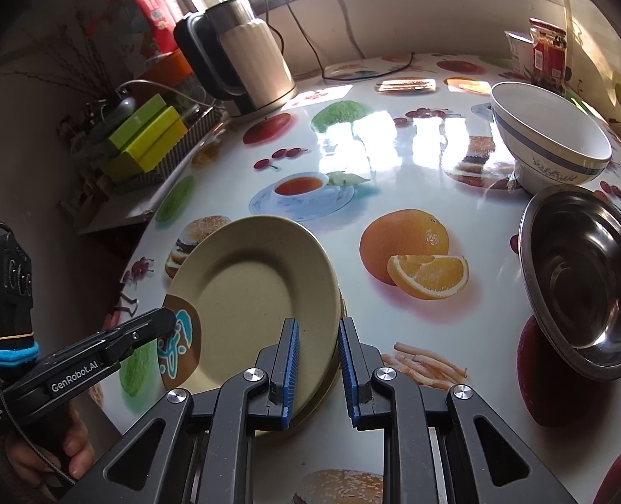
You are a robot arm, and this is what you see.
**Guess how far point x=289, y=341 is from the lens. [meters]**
Looks like 0.104 m.

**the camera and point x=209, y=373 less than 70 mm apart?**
No.

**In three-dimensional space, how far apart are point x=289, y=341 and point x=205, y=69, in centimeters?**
roughly 37.2 cm

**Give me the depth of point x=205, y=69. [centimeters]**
Around 26.8 cm.

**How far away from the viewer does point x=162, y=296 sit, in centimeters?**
Close to 23.8 cm.

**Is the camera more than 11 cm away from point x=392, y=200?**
Yes.

